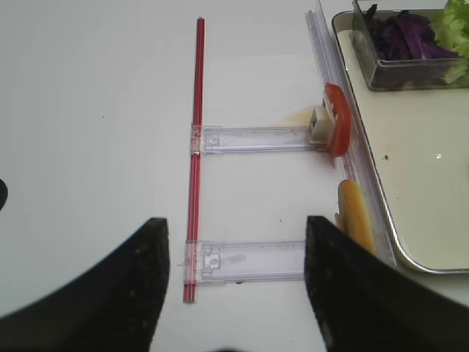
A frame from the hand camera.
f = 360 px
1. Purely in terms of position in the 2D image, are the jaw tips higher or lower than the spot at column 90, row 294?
higher
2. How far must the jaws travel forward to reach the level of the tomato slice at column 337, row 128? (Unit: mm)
239 mm
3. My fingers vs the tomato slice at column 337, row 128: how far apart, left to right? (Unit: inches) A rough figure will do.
4 in to the right
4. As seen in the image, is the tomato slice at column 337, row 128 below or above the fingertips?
above
